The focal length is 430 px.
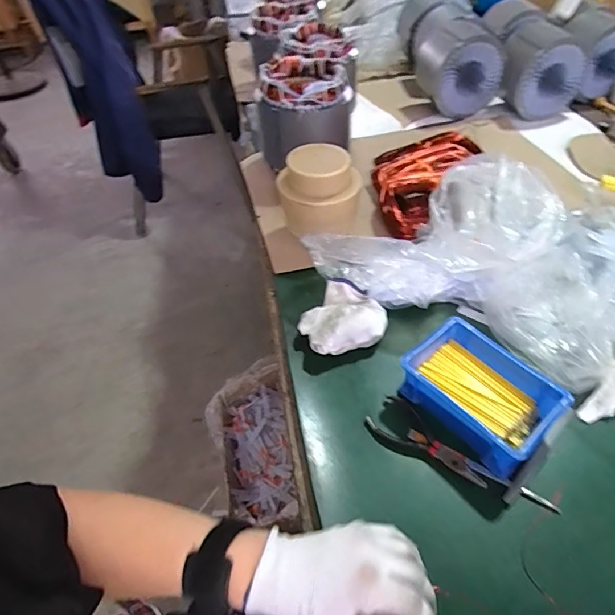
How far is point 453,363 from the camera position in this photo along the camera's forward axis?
1.523 ft

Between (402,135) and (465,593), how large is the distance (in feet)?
2.770

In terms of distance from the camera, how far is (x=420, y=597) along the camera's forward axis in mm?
298

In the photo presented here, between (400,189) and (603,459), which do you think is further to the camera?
(400,189)

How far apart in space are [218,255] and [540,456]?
1769mm

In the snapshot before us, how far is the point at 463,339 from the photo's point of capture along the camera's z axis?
0.469 meters

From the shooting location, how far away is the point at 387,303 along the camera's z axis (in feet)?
1.794

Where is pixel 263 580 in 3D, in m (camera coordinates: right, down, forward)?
(-0.031, 0.196, 0.308)

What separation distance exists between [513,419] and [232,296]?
1.491m

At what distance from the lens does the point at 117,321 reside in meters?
1.765

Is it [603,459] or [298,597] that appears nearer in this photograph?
[298,597]

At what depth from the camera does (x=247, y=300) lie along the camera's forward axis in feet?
5.749

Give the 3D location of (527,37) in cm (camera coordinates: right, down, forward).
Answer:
(48.8, -59.8, 93.8)

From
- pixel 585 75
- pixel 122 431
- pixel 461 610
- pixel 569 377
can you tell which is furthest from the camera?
pixel 122 431

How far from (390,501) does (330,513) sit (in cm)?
5.8

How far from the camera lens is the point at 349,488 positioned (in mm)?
406

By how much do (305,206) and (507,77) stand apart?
731mm

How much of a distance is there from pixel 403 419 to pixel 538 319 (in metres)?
0.219

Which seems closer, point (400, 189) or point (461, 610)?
point (461, 610)

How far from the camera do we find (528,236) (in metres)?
0.472

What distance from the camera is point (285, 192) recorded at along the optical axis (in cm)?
61.0

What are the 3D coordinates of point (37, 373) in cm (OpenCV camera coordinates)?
(-95.6, 23.6, 161.6)

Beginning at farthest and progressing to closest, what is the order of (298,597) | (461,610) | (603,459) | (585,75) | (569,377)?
(585,75), (569,377), (603,459), (461,610), (298,597)
